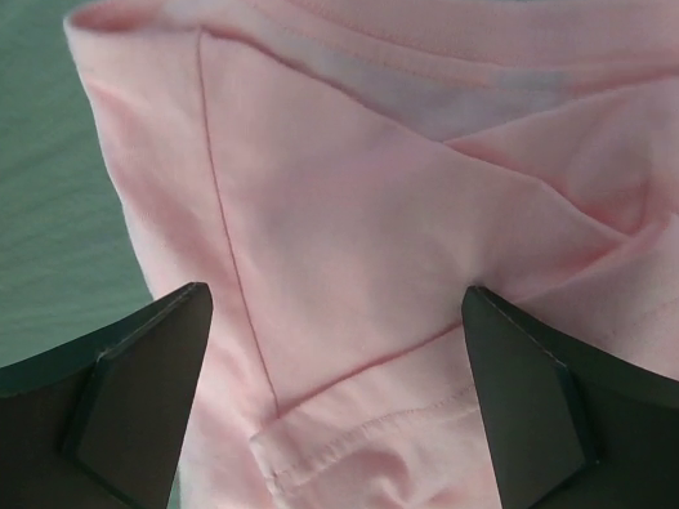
camera depth of the surface at column 206, row 394 (metres): 0.193
measured depth of the surface at column 622, row 391 (metres): 0.069
viewer distance to the surface at column 245, row 333 (metres): 0.177
distance from camera to the surface at column 260, row 246 (metres): 0.164
3D dist the surface at column 384, row 141 to the surface at column 206, row 394 (metres): 0.118
d(the surface at column 455, row 62, the surface at column 607, row 303) (metres): 0.072
